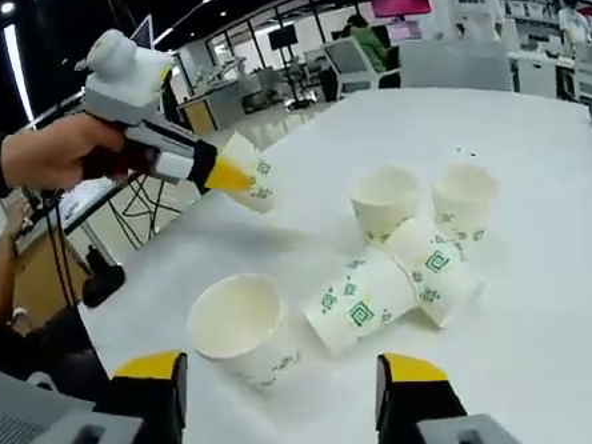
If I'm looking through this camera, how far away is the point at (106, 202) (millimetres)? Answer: 381 millimetres
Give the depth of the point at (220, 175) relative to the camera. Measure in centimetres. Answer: 25.2 centimetres
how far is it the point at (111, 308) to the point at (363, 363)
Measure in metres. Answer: 0.376 metres
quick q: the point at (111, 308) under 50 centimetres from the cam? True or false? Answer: True
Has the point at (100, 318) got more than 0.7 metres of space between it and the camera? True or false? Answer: False
